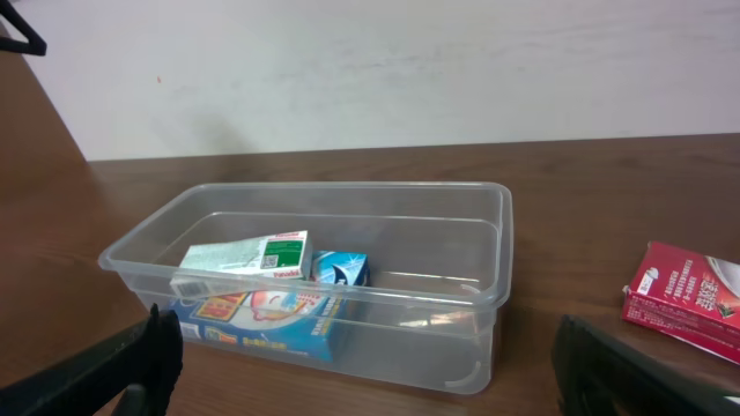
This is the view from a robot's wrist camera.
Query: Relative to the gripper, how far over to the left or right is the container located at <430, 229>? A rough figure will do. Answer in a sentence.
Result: To line the gripper up with the container, it needs to move 55mm to the right.
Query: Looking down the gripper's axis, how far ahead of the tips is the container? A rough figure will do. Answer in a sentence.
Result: The approach depth from the fingertips to the container is about 223mm.
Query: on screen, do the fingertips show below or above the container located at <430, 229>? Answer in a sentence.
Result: In the photo, the fingertips are below the container located at <430, 229>.
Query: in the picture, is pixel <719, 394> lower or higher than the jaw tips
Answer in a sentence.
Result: Pixel <719, 394> is lower in the picture.
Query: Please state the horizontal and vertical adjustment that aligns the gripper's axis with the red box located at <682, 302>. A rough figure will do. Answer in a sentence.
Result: The alignment correction needed for the red box located at <682, 302> in the end effector's frame is 208mm to the right and 88mm down.
